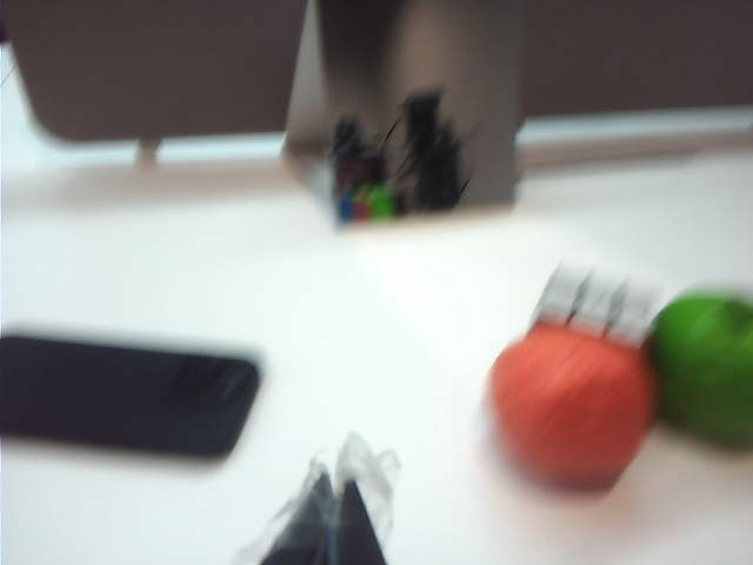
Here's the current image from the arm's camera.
To drag the orange-red ball away from the phone, should I pull it leftward in the picture? Answer in JSON.
Answer: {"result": "no"}
To push the phone off the farther of the photo's left and right edges, which side of it do I poke, left or right? Answer in JSON.
Answer: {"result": "left"}
In a mirror-image copy of this photo, is the green apple to the left or right of the orange-red ball? Answer in JSON.
Answer: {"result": "left"}
Viewing the camera frame correctly, on which side of the gripper is the green apple, right or left? Answer in JSON.
Answer: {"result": "right"}
